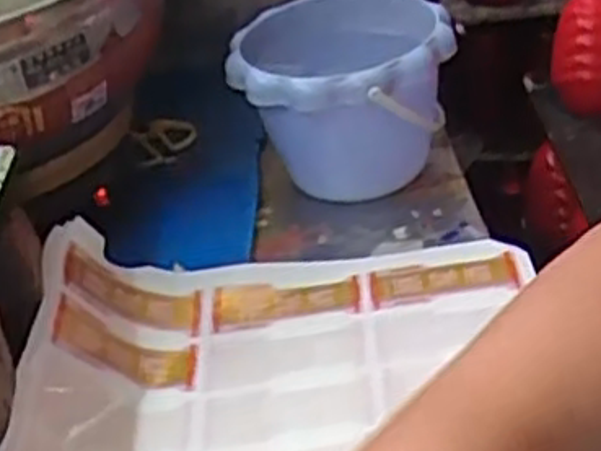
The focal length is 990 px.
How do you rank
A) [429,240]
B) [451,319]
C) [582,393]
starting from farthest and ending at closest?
[429,240]
[451,319]
[582,393]

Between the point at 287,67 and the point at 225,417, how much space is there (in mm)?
289

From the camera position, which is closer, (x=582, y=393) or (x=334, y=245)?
(x=582, y=393)

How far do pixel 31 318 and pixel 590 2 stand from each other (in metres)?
0.79

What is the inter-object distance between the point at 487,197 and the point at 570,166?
42.4 cm

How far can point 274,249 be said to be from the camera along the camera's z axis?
0.67 metres

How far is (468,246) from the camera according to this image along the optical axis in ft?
2.12

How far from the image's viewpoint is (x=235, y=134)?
0.83 m

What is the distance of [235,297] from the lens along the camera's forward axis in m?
0.64

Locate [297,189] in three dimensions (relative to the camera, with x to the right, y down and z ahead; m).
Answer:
(-0.002, -0.026, 0.718)

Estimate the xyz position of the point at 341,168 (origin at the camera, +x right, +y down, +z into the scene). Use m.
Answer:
(0.028, -0.040, 0.690)

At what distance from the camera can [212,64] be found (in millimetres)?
1025

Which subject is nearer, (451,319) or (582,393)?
(582,393)

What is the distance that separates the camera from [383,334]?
588 millimetres

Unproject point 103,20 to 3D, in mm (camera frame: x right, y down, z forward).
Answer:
(-117, -122, 596)

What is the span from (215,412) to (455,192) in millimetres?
251

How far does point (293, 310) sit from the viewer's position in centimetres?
62.5

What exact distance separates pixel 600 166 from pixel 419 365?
58.1cm

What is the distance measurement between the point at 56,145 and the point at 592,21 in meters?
0.71

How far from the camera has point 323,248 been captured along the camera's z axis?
0.67 m

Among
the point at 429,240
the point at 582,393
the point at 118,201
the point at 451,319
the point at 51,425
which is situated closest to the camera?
the point at 582,393

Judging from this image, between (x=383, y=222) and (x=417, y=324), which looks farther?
(x=383, y=222)

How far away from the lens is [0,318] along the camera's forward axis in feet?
1.64
